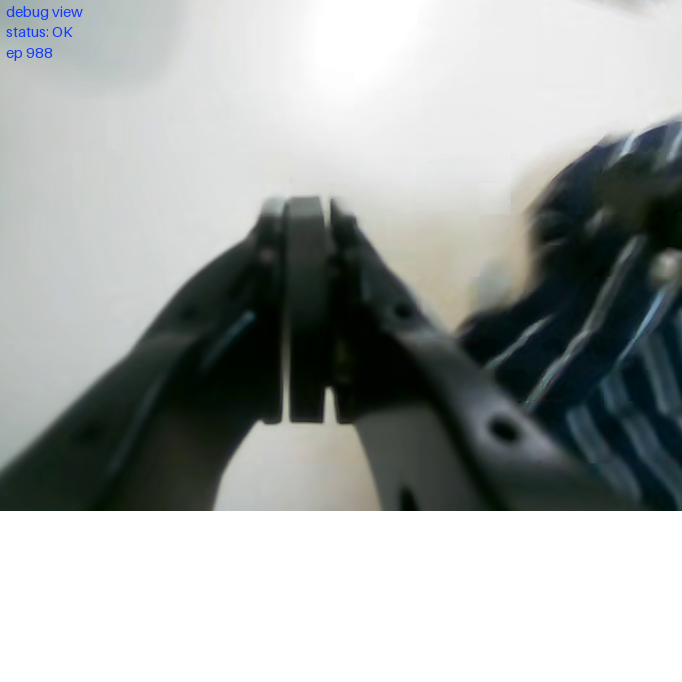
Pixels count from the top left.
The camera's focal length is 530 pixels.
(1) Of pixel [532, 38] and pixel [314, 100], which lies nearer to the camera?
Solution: pixel [314, 100]
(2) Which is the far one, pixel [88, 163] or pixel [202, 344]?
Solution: pixel [88, 163]
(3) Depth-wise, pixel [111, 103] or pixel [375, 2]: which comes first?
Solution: pixel [111, 103]
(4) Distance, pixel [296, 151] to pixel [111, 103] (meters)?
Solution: 0.115
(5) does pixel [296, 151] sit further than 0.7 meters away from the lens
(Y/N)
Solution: N.
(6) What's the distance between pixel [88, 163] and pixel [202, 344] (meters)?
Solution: 0.247
